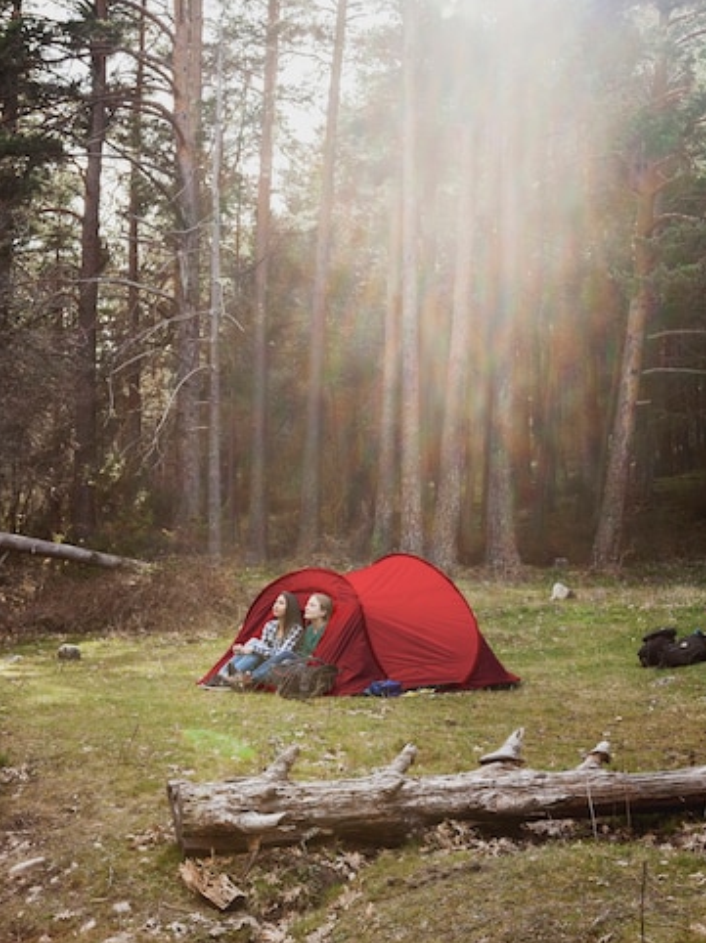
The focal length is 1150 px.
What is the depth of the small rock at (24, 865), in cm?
717.6
